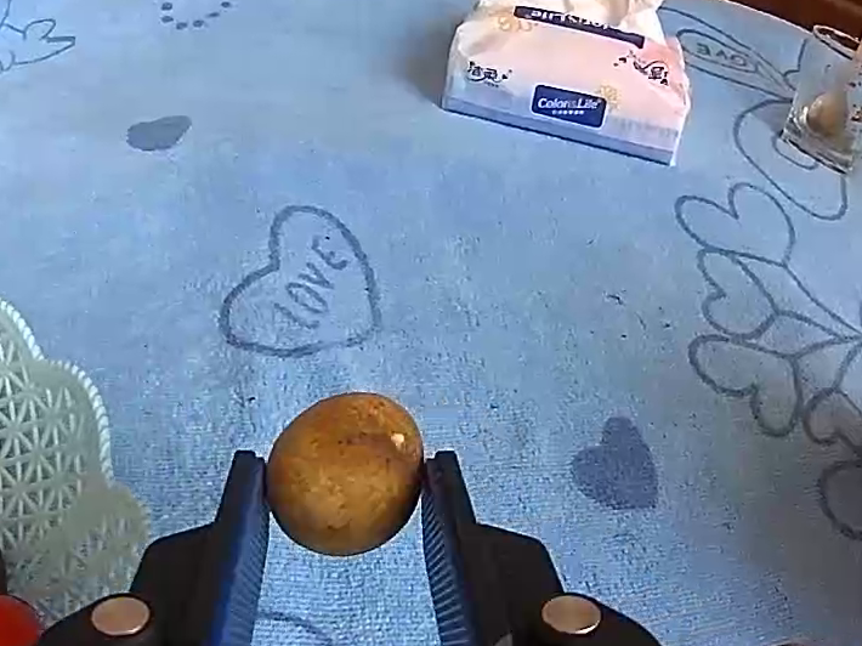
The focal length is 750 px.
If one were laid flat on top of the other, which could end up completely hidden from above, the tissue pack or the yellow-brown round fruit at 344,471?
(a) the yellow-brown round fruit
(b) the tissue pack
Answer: a
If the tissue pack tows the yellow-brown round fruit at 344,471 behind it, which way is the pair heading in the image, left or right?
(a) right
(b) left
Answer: a
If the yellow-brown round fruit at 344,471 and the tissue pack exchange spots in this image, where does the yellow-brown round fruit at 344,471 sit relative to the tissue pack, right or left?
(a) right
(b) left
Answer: a
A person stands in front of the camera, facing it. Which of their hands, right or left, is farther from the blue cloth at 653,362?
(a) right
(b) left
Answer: a
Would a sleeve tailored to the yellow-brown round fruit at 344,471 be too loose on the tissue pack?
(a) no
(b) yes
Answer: a
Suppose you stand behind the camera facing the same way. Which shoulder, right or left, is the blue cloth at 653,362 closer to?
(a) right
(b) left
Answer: a
